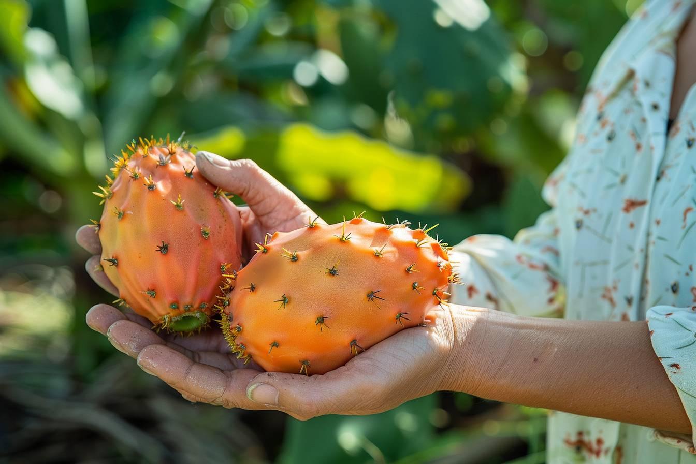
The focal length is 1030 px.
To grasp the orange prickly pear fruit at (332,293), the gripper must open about 60 mm.
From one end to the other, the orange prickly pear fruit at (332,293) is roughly 100 mm.
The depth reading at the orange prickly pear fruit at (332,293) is 431 mm.
